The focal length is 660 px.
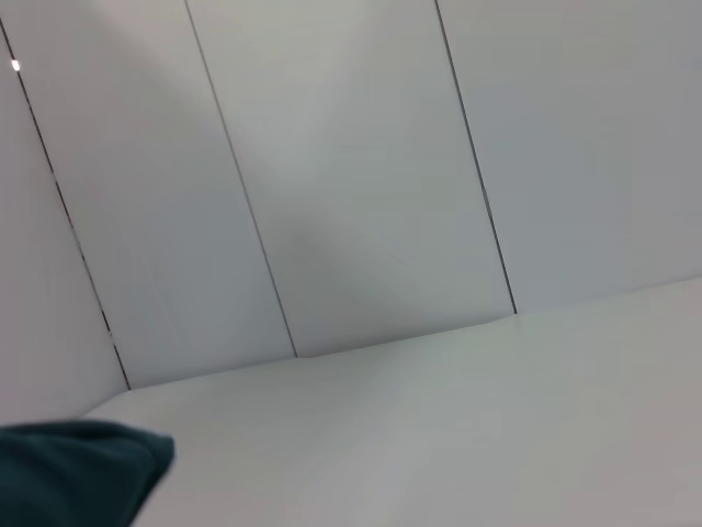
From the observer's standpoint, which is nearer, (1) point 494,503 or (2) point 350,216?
(1) point 494,503

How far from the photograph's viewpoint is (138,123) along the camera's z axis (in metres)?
1.095

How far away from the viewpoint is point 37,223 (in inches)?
44.64

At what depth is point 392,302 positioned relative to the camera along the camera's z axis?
40.38 inches

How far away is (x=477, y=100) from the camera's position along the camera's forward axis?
3.019 feet

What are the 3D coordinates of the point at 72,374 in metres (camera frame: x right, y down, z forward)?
(-0.493, 0.189, 1.163)

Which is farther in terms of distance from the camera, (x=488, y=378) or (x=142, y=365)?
(x=142, y=365)

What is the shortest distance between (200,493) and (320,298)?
0.421m

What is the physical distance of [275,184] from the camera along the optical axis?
104.5 cm

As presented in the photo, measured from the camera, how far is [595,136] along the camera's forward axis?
88.7 centimetres

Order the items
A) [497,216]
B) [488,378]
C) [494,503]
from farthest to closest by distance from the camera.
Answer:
1. [497,216]
2. [488,378]
3. [494,503]

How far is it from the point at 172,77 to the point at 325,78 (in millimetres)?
257

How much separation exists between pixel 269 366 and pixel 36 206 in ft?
1.569

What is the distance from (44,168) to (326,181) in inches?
20.33

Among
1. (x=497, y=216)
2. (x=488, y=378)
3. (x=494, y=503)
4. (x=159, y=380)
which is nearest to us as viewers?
(x=494, y=503)

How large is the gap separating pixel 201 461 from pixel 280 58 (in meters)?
0.581

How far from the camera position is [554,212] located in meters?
0.924

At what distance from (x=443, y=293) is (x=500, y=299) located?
0.275 feet

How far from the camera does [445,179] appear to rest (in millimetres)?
958

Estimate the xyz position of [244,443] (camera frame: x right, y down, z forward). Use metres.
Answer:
(-0.136, 0.214, 0.804)

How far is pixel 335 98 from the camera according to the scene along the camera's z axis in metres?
0.981

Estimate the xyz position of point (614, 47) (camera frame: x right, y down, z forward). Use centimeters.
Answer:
(32.9, -27.8, 85.6)

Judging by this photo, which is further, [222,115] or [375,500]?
[222,115]
